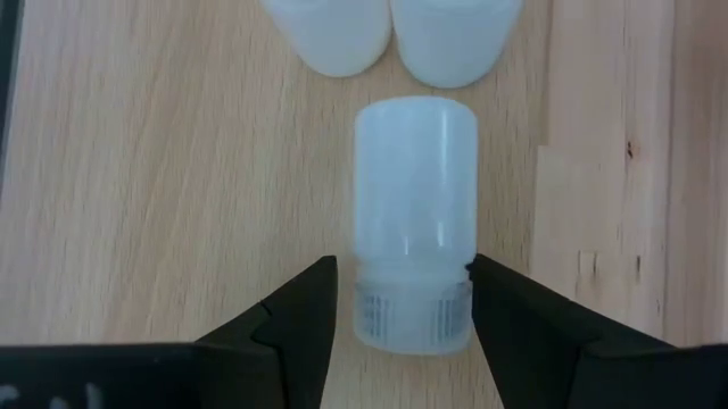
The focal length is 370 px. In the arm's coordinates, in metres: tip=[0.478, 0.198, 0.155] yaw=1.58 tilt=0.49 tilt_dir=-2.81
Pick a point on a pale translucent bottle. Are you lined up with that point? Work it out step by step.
Pale translucent bottle: pixel (414, 234)
Where the gripper would land: (401, 272)
Offset right in the picture ≈ 0.005 m
Offset up in the picture ≈ 0.011 m
Picture right, in the arm's axes = (cos(yaw), sin(yaw)) = (cos(1.58), sin(1.58)) = (-0.009, 1.000)
Picture up, in the arm's axes = (-sin(yaw), cos(yaw)) = (-1.000, -0.009)
Move = offset right × picture right + offset up × picture up = 0.005 × (-0.009, 1.000) + 0.011 × (-1.000, -0.009) = (-0.011, 0.005) m
Goal = tip + move = (0.478, 0.198) + (-0.011, 0.005) = (0.467, 0.203) m
Length of the move = √((-0.011)² + 0.005²) = 0.012 m
Lined up (within 0.02 m)? 0.012 < 0.02, so yes
